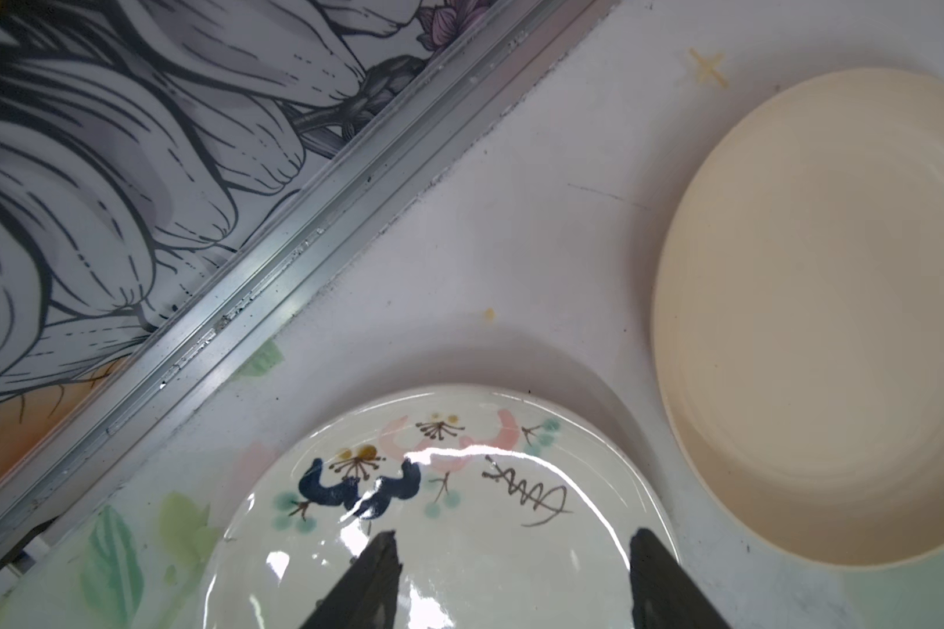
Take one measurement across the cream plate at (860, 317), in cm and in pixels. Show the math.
Actual span ≈ 19.5 cm
Edge pixels: (831, 72), (897, 563)
Span in the image = √((897 − 831)² + (563 − 72)²) = 495 px
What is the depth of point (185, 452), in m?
0.169
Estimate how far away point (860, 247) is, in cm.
18.8
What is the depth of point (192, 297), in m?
0.209
